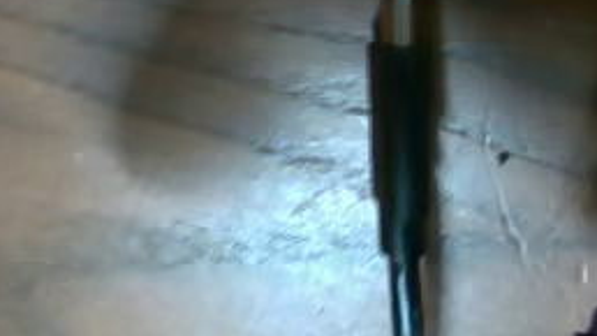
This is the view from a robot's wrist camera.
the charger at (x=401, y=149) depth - 10.5 cm
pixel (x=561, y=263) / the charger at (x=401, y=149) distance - 3.0 cm
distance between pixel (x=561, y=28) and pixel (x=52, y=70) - 7.5 cm
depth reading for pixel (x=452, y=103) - 10.5 cm
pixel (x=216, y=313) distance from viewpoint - 13.0 cm
